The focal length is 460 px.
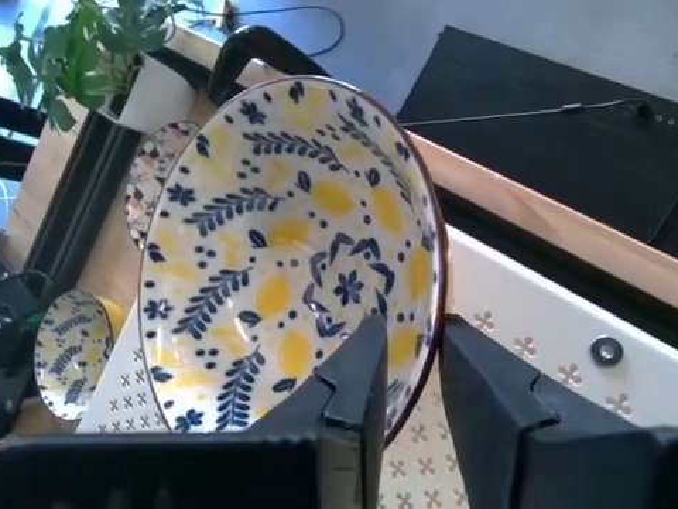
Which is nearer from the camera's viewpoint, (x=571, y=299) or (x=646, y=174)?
(x=571, y=299)

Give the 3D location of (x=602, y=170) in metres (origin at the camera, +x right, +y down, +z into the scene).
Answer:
(0.356, -0.114, 0.593)

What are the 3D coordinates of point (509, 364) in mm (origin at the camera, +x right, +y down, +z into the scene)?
(29, 19, 77)

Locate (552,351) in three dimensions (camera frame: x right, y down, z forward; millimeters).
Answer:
(69, 31, 143)

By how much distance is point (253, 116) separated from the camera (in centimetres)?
15.5

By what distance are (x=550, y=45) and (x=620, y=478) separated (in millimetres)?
1303

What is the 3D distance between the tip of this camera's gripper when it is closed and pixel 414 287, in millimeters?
39

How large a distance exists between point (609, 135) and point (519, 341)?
56.9 centimetres

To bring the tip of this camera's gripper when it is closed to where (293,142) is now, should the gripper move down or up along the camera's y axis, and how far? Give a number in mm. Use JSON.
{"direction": "up", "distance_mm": 57}

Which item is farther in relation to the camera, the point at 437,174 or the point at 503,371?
the point at 437,174

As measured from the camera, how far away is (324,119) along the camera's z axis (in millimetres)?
148

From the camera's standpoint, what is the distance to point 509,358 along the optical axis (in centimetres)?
7.9

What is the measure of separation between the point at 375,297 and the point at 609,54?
118.3 centimetres

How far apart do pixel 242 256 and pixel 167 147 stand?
28.8 centimetres

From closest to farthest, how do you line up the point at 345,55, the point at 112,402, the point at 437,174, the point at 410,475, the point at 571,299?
the point at 571,299 < the point at 410,475 < the point at 112,402 < the point at 437,174 < the point at 345,55

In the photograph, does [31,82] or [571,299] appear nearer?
[571,299]

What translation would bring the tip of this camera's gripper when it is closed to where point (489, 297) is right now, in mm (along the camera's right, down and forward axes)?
(33, -4, 47)

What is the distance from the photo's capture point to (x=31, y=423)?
560 millimetres

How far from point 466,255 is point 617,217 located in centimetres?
53.1

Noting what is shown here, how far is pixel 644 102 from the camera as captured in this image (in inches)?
22.47

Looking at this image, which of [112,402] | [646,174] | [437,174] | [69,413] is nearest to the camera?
[112,402]

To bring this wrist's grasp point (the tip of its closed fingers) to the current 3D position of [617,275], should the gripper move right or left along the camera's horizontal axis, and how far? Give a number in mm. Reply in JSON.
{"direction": "right", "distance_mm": 145}

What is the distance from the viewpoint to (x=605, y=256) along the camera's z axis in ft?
0.86

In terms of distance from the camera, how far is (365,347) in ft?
0.28

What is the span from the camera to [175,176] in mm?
164

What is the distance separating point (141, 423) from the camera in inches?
9.48
